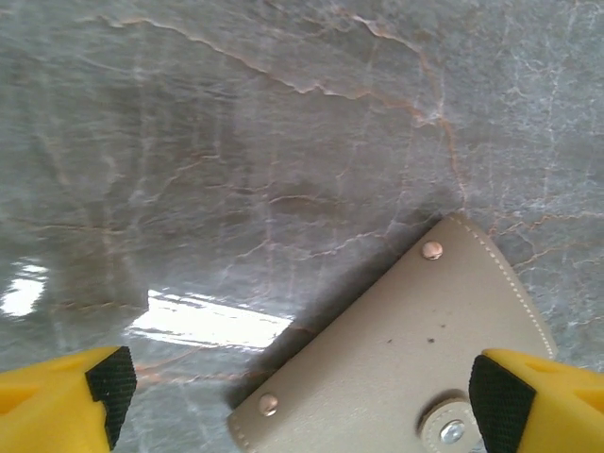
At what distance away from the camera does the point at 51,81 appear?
8.9 cm

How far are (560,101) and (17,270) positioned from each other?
7.19 inches

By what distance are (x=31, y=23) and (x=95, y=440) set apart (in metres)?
0.094

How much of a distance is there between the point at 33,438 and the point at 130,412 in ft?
0.207

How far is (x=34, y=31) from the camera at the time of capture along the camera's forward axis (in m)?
0.085

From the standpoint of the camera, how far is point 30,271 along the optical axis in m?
0.099

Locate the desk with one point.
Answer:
(236, 142)

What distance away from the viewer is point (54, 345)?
106 millimetres

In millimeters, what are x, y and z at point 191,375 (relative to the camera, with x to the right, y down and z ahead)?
(-35, 48, 121)

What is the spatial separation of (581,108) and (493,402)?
11.7 cm

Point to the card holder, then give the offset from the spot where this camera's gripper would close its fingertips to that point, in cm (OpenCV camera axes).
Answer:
(396,359), offset (3.1, 0.8, 2.7)

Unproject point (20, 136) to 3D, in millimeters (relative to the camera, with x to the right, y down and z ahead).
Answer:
(-68, -22, 90)

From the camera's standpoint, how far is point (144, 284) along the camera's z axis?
0.356 feet

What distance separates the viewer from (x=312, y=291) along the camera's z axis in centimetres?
12.5

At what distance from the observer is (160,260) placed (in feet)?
0.354

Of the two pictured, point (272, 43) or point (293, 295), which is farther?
point (293, 295)

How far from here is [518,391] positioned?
75 mm

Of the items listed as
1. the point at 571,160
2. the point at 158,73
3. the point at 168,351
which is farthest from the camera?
the point at 571,160
